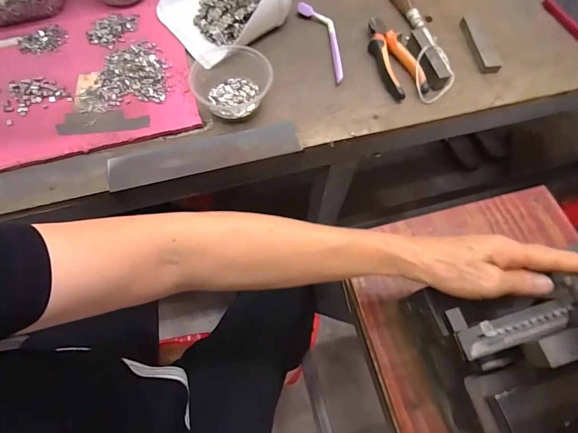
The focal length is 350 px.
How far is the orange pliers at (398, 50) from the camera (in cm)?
52.2
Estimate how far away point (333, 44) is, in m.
0.53
